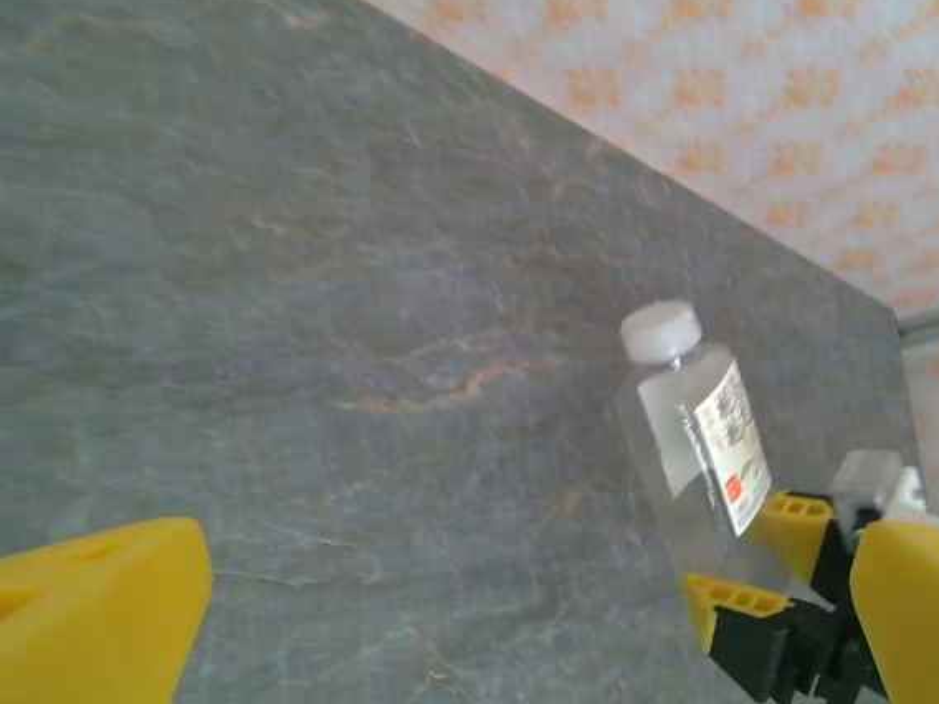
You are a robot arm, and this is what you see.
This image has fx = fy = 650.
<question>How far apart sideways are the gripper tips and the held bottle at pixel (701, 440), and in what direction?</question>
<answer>right: 3.5 in</answer>
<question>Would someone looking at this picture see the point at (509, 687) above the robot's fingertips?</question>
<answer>no</answer>
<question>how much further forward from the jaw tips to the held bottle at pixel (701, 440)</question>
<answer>8.1 in</answer>
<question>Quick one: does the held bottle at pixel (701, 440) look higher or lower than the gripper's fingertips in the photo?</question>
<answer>higher</answer>
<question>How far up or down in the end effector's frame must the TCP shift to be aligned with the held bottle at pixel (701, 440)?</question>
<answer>down: 5.3 in</answer>
